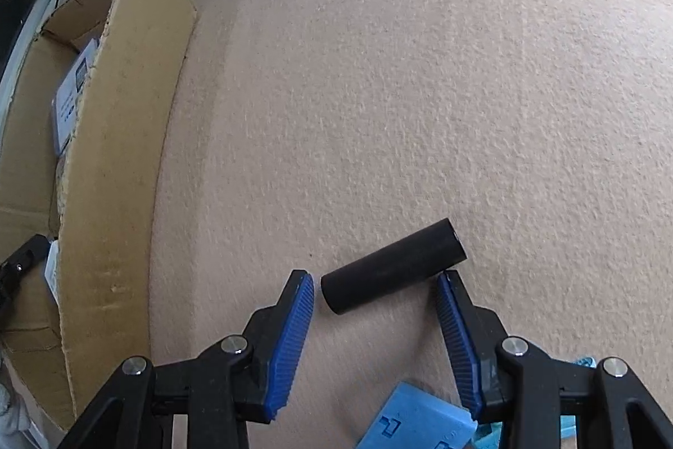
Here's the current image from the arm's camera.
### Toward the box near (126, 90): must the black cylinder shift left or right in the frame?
Left

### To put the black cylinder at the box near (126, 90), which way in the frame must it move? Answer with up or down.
Up

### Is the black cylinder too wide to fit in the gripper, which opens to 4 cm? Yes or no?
No

